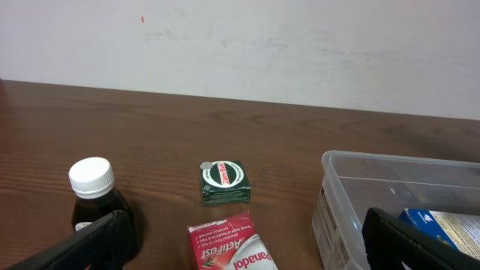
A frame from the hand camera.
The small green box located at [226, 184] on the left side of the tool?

Yes

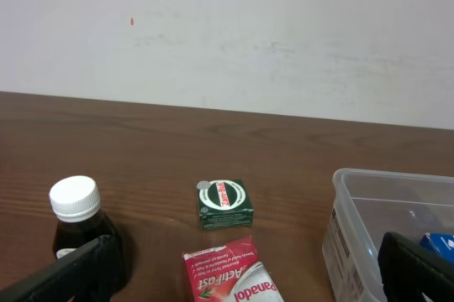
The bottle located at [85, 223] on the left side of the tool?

Yes

